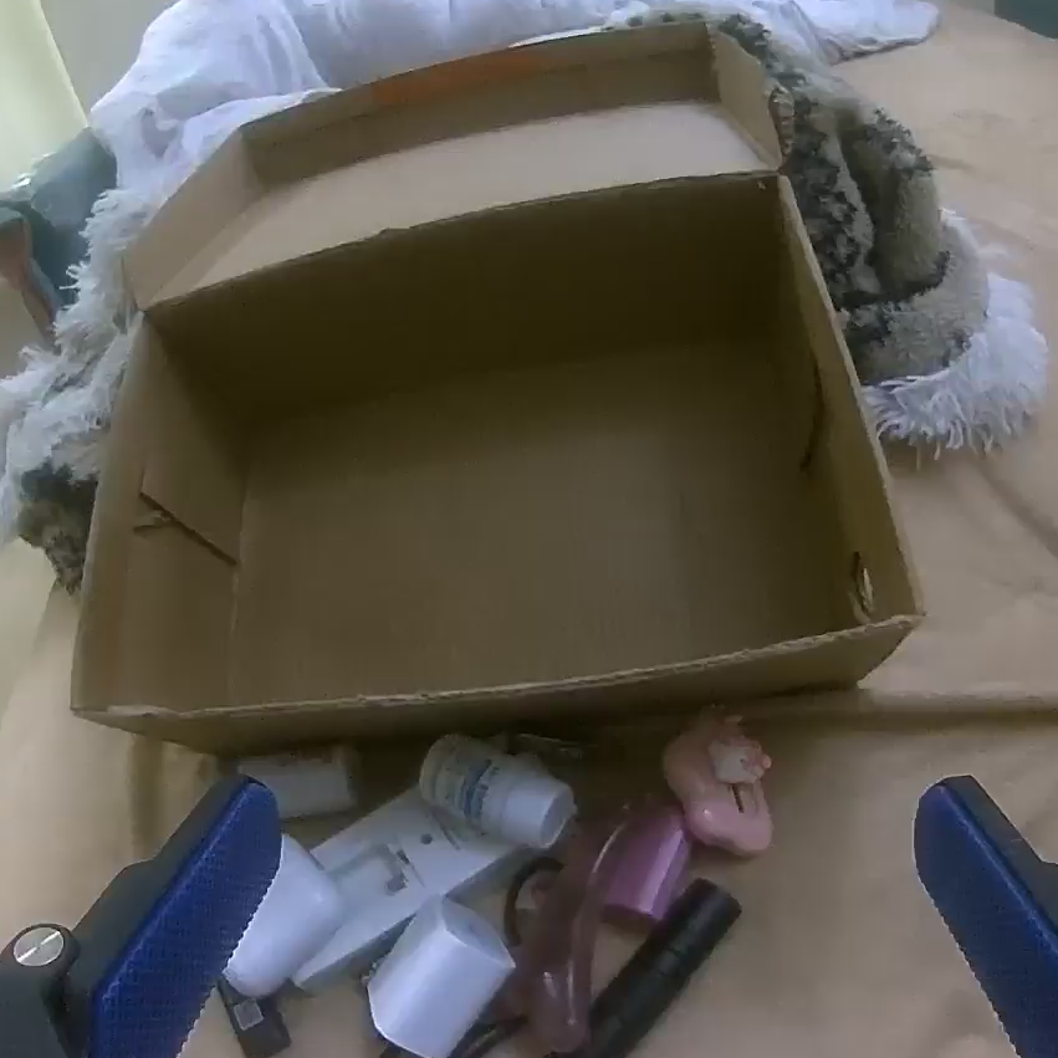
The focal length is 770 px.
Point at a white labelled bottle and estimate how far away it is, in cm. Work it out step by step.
Position in the image: (491, 793)
Edge pixels: (421, 768), (575, 816)
Apparent size = sqrt((575 - 421)^2 + (816 - 768)^2) = 161 px
True size: about 5.3 cm
Depth = focal length * true size / apparent size = 770 * 5.3 / 161 = 25.3 cm
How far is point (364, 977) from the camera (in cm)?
23.1
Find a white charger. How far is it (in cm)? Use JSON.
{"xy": [441, 986], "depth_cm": 19.9}
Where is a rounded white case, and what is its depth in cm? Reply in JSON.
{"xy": [280, 918], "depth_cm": 22.7}
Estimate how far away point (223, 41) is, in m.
0.545
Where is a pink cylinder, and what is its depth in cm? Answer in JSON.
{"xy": [653, 868], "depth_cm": 23.8}
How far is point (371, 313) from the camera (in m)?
0.311
